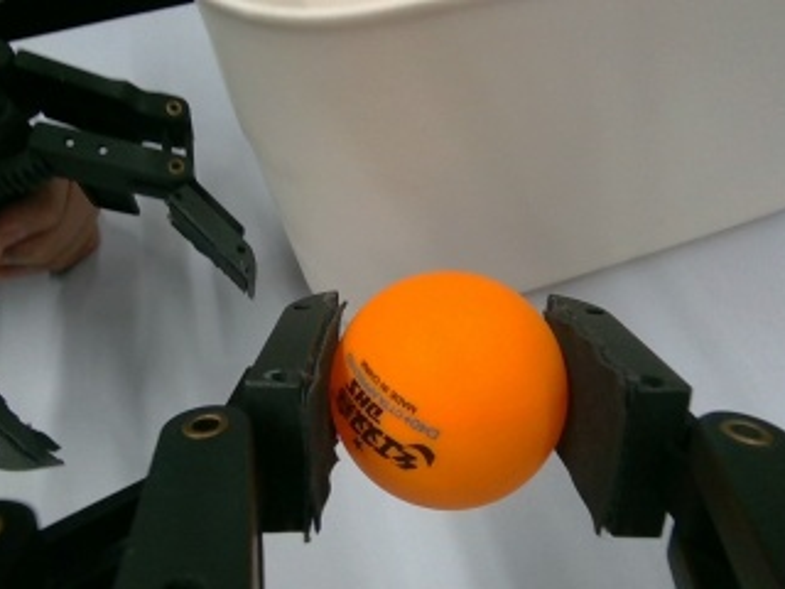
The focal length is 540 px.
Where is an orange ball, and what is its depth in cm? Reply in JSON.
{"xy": [450, 374], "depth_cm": 6.8}
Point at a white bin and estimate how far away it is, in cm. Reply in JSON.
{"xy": [518, 141], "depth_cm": 13.9}
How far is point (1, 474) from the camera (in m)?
0.209
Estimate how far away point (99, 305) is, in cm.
24.6
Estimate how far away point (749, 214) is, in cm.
23.2
